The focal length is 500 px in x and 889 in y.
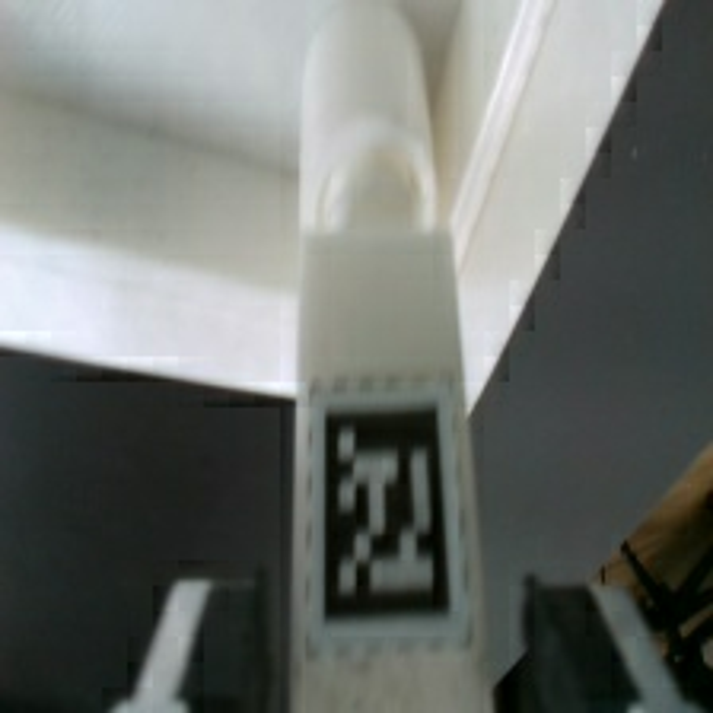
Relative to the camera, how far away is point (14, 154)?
0.125m

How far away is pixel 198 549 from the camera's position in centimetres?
25.7

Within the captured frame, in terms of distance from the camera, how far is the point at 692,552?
1.803 m

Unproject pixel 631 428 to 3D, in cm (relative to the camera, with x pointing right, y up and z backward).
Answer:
(12.2, -2.0, -22.8)

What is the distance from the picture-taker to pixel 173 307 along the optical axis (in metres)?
0.131

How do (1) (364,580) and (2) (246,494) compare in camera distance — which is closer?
(1) (364,580)

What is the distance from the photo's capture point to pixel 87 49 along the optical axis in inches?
4.94

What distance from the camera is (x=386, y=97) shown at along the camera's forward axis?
11.1 cm

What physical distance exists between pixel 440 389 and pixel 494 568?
219 mm

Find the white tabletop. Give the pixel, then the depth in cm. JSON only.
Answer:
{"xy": [128, 224], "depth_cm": 12.6}

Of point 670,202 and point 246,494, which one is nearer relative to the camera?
point 670,202

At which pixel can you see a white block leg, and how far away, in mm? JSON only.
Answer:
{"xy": [383, 351], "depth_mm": 94}

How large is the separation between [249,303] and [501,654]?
0.293 m

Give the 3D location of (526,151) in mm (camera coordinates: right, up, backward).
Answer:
(37, 25, -113)

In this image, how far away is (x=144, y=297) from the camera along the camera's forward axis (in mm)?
129

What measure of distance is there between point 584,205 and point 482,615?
0.360 feet

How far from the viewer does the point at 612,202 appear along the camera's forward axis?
16.4 cm

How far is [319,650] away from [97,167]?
9.5 centimetres

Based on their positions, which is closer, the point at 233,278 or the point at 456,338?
the point at 456,338
